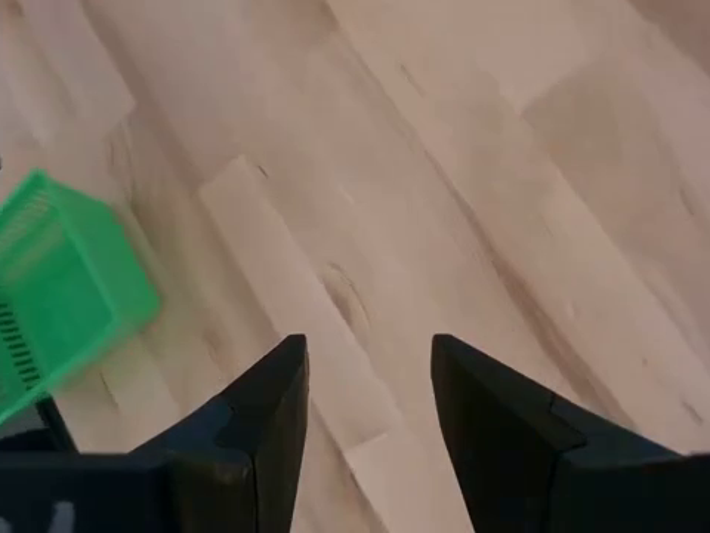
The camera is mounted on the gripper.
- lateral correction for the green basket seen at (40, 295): left
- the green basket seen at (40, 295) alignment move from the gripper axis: 233 mm left; 91 mm down
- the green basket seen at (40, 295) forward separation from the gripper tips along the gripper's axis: 239 mm
